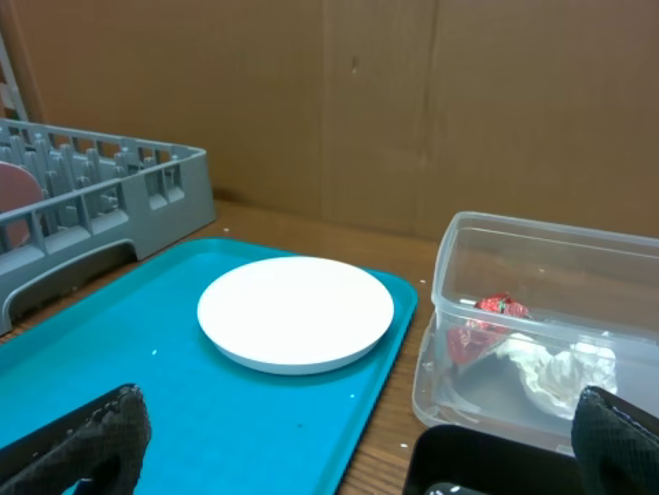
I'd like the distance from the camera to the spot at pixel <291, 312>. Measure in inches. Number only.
17.6
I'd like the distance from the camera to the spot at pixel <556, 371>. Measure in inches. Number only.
11.1
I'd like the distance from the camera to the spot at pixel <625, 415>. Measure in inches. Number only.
2.9
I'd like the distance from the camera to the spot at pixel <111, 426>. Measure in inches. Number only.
3.3
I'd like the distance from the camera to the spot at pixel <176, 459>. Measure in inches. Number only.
11.8
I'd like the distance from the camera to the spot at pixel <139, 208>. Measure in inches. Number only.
21.7
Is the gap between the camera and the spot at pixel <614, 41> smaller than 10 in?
no
